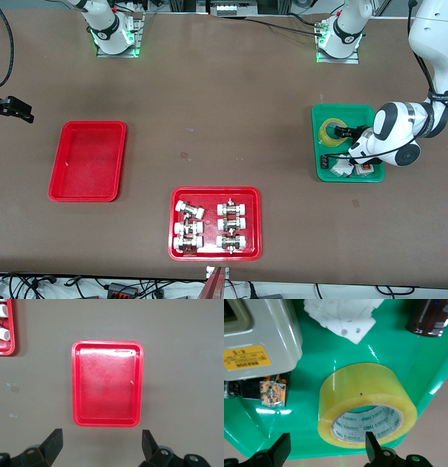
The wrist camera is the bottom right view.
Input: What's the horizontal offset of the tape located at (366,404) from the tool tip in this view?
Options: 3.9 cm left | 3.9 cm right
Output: 3.9 cm right
